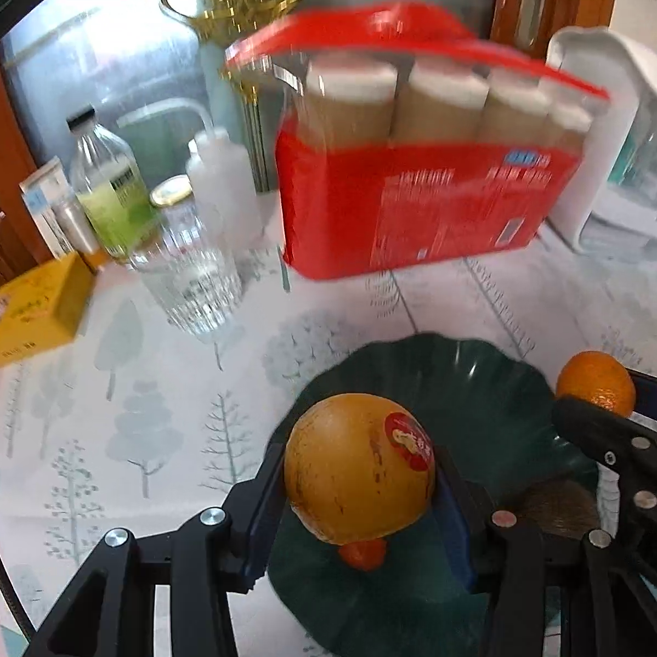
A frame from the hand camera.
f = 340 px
Q: Depth-wise, which is further back, the dark green scalloped plate or the small red fruit?
A: the dark green scalloped plate
Q: Sanity check: how long is the red sticker really (inches)?
A: roughly 0.8 inches
Q: What's the camera depth reading for the tablecloth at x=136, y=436 (inches)?
A: roughly 9.0 inches
